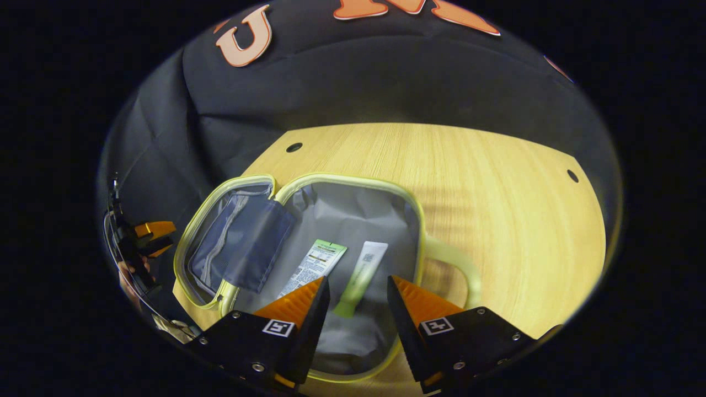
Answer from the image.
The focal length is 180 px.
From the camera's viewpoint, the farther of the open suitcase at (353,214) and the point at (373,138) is the point at (373,138).
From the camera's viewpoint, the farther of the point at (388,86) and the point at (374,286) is the point at (388,86).
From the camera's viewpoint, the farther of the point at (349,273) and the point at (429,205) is the point at (429,205).
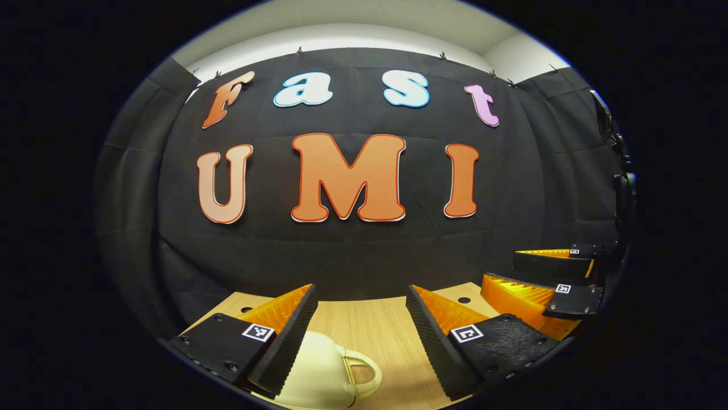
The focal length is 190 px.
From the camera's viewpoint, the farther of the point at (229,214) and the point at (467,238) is the point at (467,238).
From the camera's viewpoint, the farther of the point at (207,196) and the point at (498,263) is the point at (498,263).
